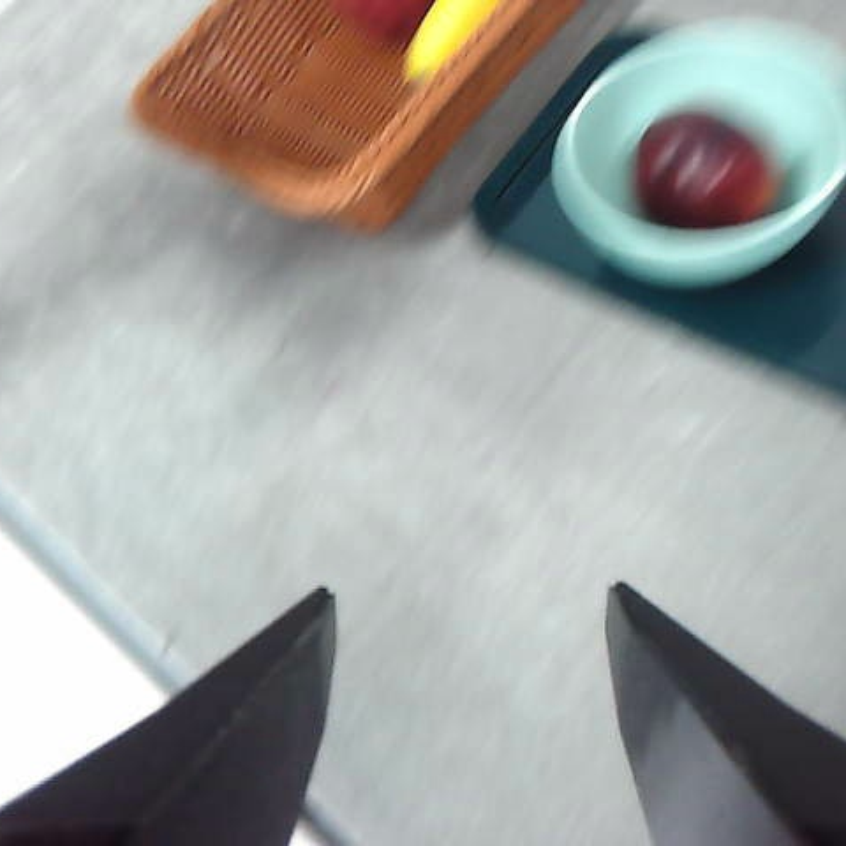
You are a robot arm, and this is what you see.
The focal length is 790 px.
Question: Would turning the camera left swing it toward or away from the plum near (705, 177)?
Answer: Away from.

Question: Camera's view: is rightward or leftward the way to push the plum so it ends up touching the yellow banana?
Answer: Leftward.

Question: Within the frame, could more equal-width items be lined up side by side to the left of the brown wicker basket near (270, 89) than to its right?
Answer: No.

